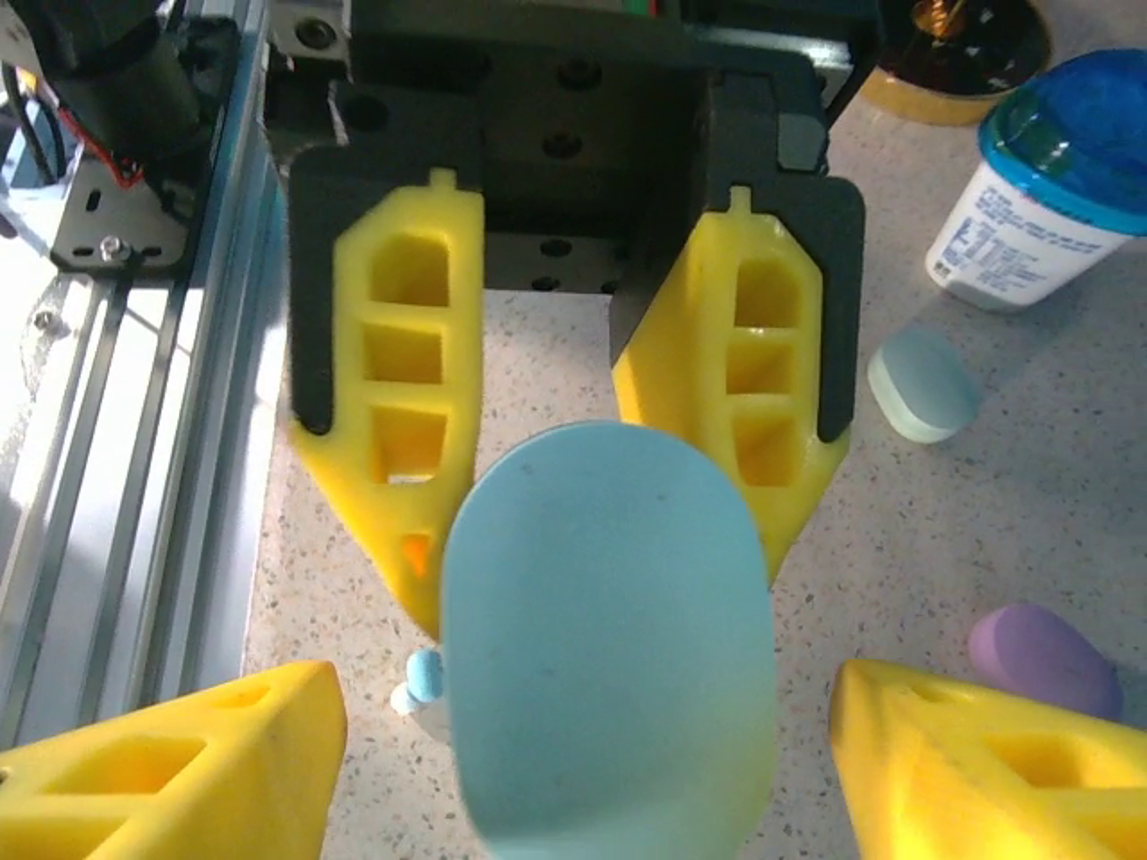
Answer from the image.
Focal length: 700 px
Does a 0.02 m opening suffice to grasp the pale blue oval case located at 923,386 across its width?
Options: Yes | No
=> No
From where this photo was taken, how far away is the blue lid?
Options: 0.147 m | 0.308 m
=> 0.308 m
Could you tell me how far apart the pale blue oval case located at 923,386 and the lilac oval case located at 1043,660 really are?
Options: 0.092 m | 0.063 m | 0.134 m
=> 0.134 m
